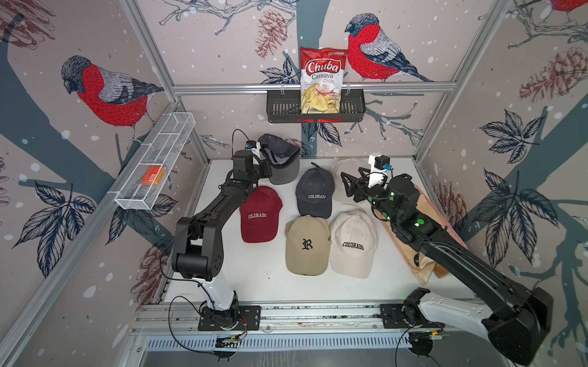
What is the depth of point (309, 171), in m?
1.032
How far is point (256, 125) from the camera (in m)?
1.125
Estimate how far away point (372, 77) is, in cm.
95.3
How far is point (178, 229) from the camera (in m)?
0.484
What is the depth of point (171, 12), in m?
0.763
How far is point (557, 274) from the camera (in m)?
0.606
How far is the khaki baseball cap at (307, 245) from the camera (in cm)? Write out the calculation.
True size ≈ 17.8 cm
Edge pixels: (285, 245), (329, 245)
Size in the image = 329 - 285 = 44 px
Focal length ≈ 220 px
Distance = focal length * true size / size in the image = 220 * 17.8 / 44 = 89.0 cm
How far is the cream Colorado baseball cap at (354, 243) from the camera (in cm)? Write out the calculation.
True size ≈ 17.9 cm
Edge pixels: (330, 243), (377, 243)
Size in the image = 377 - 330 = 47 px
Distance = focal length * true size / size in the image = 220 * 17.9 / 47 = 83.8 cm
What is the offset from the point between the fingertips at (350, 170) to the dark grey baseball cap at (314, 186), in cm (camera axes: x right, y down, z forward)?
-9.7, 6.1, 25.0
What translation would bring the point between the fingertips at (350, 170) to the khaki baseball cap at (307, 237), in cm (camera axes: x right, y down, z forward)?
-13.1, 25.5, 14.2
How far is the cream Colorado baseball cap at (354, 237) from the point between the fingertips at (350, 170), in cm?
30.5
